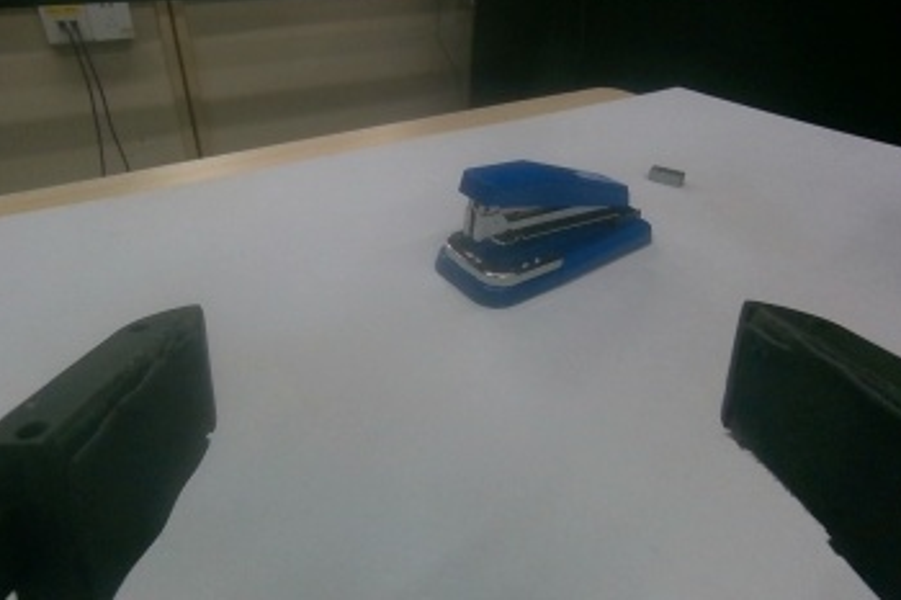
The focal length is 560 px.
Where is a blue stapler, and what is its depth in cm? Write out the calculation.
Location: (554, 222)
Edges: (436, 263), (613, 180)
Size in the image = √((613 − 436)² + (263 − 180)²) = 195 px
Actual size ≈ 11.2 cm
Distance = focal length × actual size / size in the image = 560 × 11.2 / 195 = 32.2 cm
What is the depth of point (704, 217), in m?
0.373
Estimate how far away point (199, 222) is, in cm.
35.4
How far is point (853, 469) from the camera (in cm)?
6.6
